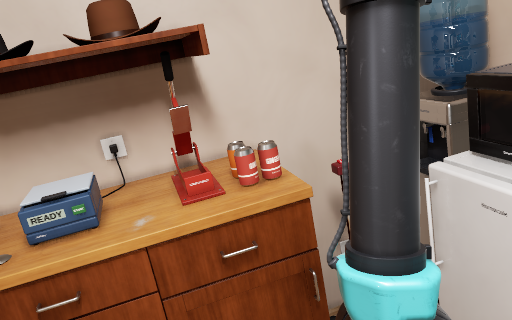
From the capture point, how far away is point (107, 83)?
159.2cm

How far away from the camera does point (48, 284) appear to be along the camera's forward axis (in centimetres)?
111.5

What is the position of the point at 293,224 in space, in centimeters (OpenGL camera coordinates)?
(11.4, -19.7, -128.9)

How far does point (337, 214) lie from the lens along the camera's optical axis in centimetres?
201.0

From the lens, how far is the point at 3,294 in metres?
1.09

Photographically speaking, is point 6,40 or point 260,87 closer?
point 6,40

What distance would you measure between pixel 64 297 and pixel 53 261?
11.1cm

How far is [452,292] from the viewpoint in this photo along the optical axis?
1.46 m

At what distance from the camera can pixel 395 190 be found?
0.39 metres

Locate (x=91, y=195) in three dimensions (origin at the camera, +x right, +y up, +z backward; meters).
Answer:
(-0.491, -0.106, -1.263)

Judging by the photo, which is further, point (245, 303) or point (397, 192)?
point (245, 303)

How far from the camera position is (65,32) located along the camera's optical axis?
151.5cm

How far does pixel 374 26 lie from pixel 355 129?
94 mm

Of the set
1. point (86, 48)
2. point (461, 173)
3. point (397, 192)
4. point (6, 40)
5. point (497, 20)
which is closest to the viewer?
point (397, 192)

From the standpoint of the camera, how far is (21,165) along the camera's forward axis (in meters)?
1.57

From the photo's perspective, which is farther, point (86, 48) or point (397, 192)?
point (86, 48)

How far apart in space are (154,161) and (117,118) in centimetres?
22.1

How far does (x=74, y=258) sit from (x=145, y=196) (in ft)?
1.31

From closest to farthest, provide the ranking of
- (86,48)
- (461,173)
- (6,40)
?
(86,48), (461,173), (6,40)

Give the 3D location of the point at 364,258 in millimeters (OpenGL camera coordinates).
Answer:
(103, -94, -402)

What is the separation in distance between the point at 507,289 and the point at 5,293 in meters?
1.37

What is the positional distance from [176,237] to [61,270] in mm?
305

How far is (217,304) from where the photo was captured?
1272 millimetres
